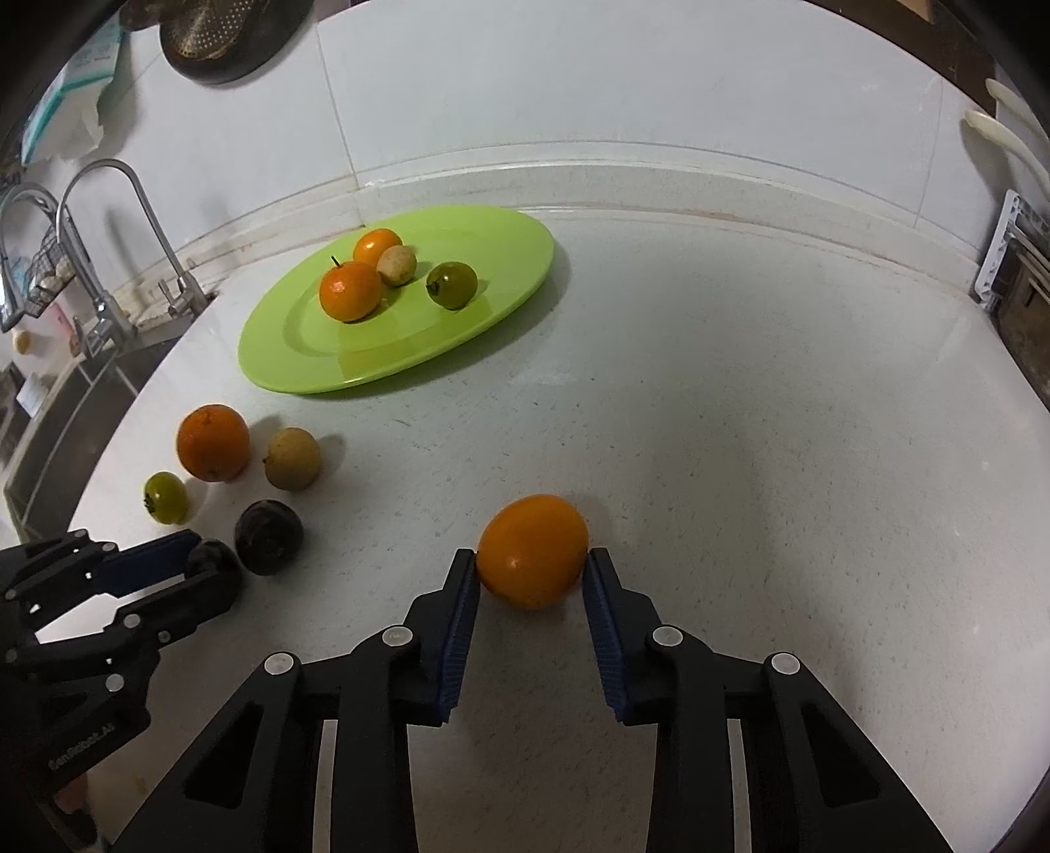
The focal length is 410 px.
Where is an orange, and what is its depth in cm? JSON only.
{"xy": [533, 546], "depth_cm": 10.5}
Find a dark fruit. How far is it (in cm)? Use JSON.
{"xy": [268, 534], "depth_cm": 12.3}
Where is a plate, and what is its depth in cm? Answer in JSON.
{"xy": [293, 348], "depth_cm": 21.1}
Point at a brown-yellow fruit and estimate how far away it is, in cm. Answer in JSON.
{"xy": [293, 454], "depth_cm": 14.6}
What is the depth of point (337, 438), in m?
0.175
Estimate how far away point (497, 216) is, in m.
0.267
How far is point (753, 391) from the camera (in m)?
0.168
